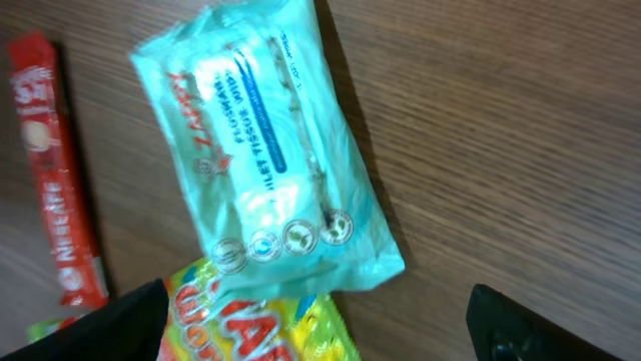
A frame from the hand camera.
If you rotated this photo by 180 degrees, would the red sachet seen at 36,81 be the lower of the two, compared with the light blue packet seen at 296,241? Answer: Yes
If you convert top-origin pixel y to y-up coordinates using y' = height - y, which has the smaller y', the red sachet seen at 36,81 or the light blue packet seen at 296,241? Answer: The light blue packet
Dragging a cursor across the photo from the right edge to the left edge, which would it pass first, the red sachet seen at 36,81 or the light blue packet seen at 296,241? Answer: The light blue packet
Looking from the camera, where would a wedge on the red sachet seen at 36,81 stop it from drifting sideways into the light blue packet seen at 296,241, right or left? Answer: Right
